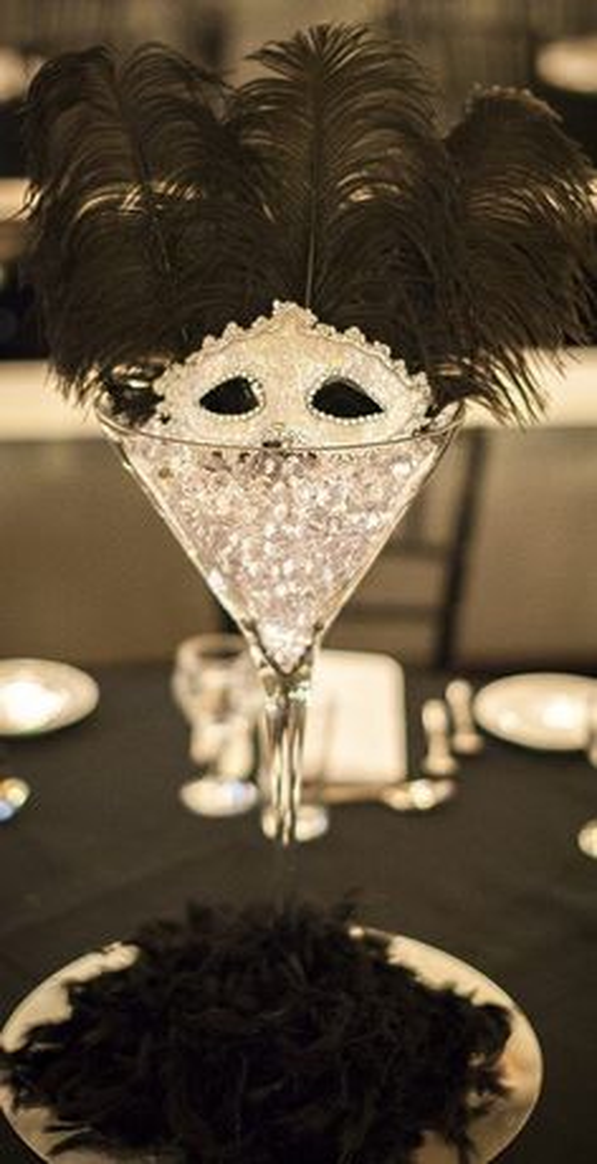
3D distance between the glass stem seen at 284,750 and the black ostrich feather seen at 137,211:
0.4 meters
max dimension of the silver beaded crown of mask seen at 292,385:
0.2 meters
